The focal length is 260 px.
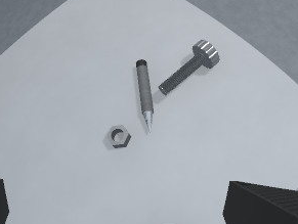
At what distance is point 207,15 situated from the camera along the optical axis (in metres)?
0.390

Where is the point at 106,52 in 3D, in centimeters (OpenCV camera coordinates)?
(-6.4, -9.4, 39.7)

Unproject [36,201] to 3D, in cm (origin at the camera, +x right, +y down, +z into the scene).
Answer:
(-15.2, 12.3, 31.7)

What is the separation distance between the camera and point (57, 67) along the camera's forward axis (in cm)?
40.6

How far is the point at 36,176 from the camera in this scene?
0.333m

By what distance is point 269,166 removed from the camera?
0.927 ft

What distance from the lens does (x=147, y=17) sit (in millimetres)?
411

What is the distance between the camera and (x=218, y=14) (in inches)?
53.52

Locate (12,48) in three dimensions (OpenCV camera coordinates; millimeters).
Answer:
(-267, -130, 456)

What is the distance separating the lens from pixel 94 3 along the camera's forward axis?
455 millimetres

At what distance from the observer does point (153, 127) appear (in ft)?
1.085

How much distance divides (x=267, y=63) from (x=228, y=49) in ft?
0.200

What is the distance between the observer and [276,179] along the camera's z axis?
0.900 ft
